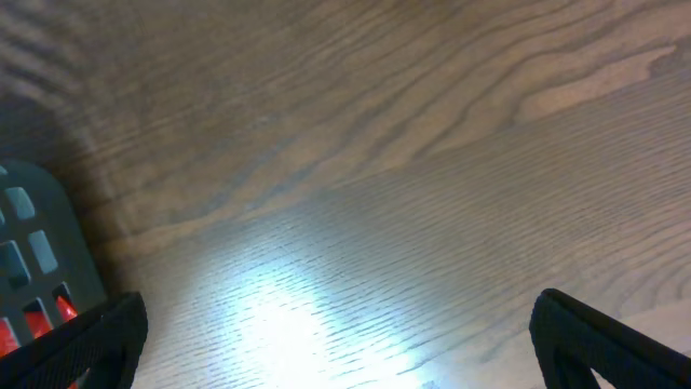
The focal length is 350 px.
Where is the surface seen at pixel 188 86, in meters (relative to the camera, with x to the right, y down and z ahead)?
(-0.110, -0.076, 0.249)

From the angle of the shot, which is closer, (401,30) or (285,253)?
(401,30)

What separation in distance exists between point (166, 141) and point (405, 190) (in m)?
0.18

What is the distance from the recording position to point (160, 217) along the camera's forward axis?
26.5 centimetres

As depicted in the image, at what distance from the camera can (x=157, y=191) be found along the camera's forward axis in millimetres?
261

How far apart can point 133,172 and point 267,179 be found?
0.10 m

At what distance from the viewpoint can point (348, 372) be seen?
28.9 centimetres

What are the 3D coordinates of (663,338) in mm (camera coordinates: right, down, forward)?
(266, 121, 288)

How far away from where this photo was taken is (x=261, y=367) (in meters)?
0.29

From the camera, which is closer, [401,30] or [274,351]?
[401,30]

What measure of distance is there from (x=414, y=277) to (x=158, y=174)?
8.26 inches

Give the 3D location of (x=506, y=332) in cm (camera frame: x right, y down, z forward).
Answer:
(13.5, 11.4, 28.5)

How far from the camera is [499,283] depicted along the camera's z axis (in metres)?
0.28

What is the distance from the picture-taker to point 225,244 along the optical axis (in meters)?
0.27

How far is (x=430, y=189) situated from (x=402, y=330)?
0.12 meters

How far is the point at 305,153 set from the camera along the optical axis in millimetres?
258

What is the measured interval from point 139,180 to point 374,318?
20.9 centimetres

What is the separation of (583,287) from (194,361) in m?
0.32

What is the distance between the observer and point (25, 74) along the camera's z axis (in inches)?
9.68

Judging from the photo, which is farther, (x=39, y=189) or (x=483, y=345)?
(x=483, y=345)

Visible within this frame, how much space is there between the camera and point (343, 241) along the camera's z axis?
0.27 meters
